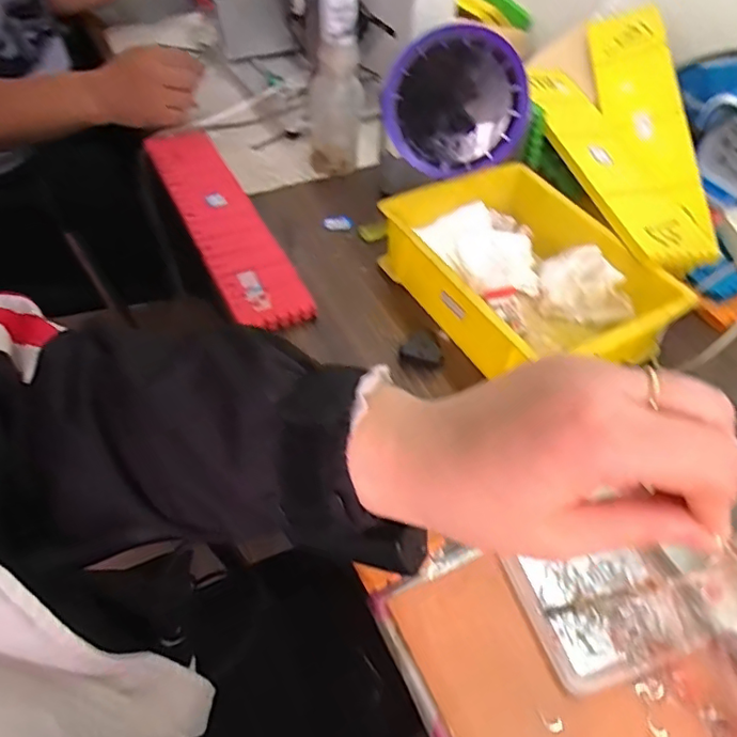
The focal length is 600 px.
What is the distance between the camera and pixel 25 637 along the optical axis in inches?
8.83

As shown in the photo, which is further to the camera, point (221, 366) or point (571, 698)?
point (571, 698)

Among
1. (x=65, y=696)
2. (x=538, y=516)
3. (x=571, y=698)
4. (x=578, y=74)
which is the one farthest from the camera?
(x=578, y=74)

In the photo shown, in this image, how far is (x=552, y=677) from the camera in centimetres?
36.9

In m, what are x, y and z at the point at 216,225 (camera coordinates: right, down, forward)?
(-0.160, -0.150, 0.632)

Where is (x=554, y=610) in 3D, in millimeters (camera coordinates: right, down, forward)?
(122, 159, 394)

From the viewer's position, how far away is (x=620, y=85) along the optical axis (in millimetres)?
701

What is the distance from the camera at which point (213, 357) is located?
26.9 cm

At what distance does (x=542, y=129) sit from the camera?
0.66 m

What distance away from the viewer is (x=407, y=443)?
239 mm

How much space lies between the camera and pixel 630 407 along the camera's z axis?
0.20m

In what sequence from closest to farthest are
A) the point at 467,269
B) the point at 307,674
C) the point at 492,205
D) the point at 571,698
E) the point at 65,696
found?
the point at 65,696
the point at 571,698
the point at 307,674
the point at 467,269
the point at 492,205

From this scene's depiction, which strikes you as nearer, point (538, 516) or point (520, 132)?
point (538, 516)

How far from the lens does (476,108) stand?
2.095ft

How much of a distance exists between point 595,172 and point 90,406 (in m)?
0.54

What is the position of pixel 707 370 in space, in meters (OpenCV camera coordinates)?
(0.307, 0.001, 0.544)

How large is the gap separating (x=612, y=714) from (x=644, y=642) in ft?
0.16

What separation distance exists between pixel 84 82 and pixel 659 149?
65.3cm

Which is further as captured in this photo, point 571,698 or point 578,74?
point 578,74

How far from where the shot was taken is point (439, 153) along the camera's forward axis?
0.67m

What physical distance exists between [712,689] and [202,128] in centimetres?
76.8

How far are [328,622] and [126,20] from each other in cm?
94.5

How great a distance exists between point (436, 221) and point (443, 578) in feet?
1.18
